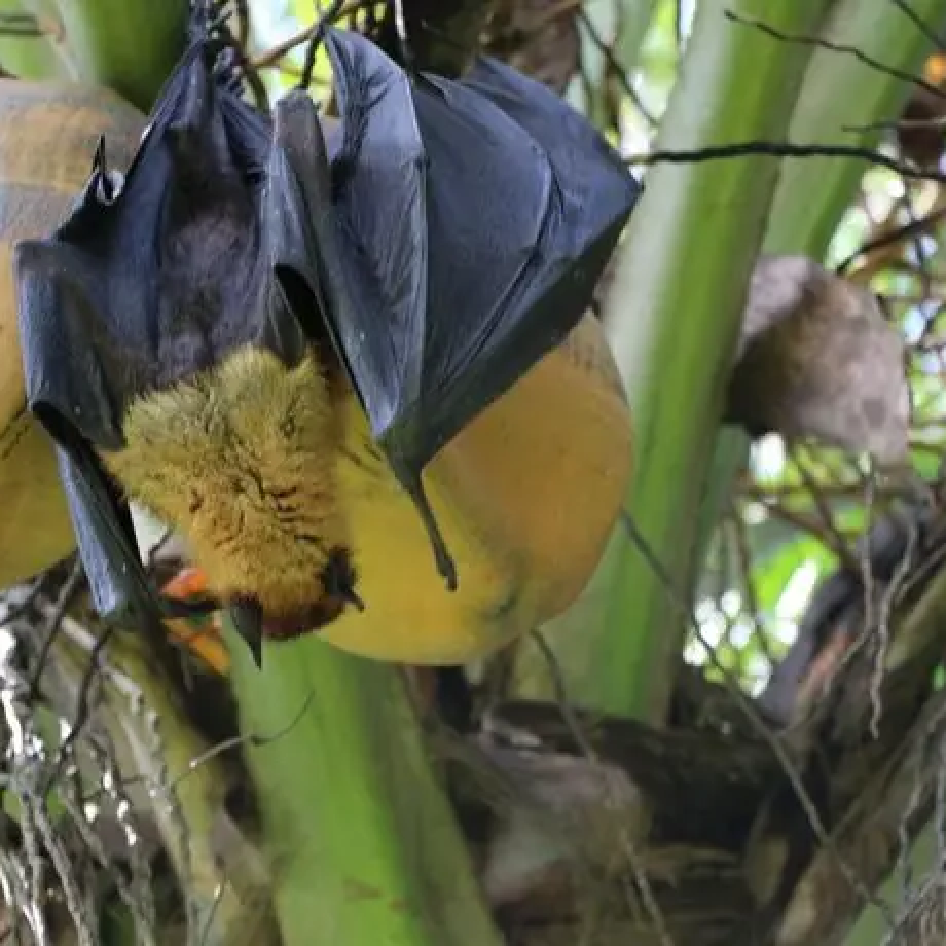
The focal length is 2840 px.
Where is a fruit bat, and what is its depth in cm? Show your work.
Position in the image: (299, 311)
Edge pixels: (70, 508), (552, 95)
Apparent size = sqrt((552 - 70)^2 + (508 - 95)^2) = 635 px
True size ≈ 27.0 cm
Distance from the camera = focal length * true size / apparent size = 2840 * 27.0 / 635 = 120.8 cm
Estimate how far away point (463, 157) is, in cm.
128.3
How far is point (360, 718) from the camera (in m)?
1.591
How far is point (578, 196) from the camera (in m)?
1.245
